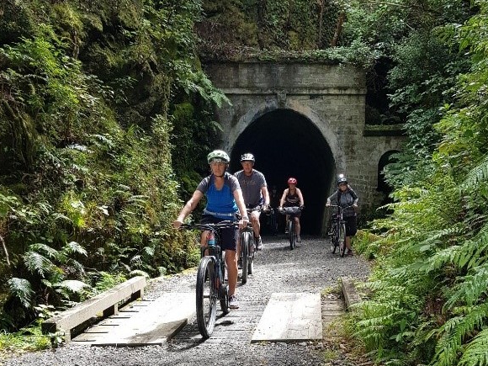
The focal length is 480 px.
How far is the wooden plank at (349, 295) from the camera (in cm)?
597.7
